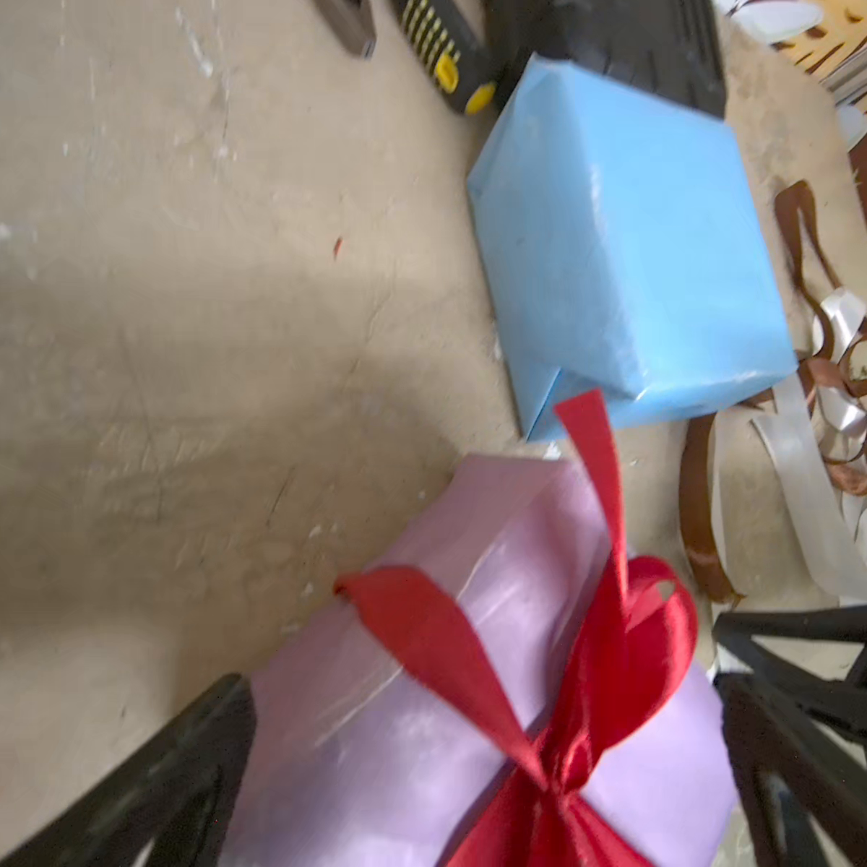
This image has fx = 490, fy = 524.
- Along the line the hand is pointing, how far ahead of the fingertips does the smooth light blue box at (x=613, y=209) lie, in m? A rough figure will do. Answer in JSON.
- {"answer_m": 0.15}
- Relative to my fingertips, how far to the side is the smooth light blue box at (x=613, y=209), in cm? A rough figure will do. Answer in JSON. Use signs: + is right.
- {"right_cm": 5}
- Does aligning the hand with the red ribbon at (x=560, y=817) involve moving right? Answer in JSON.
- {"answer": true}
